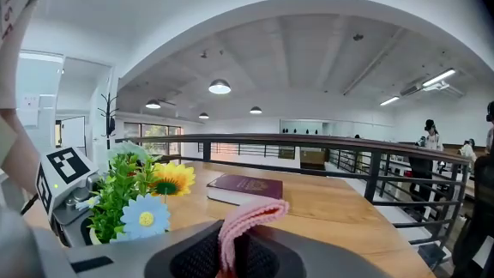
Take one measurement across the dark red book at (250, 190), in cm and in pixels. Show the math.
Real size ≈ 22.1 cm
Opposite edges: (207, 185), (281, 195)
Apparent size = sqrt((281 - 207)^2 + (195 - 185)^2) = 75 px
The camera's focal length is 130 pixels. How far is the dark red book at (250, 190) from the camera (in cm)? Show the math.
Depth = focal length * real size / apparent size = 130 * 22.1 / 75 = 38.3 cm
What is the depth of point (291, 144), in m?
0.813
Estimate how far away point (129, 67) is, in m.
1.597
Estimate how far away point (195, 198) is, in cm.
39.8
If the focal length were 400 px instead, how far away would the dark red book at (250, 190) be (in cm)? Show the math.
Depth = focal length * real size / apparent size = 400 * 22.1 / 75 = 117.9 cm
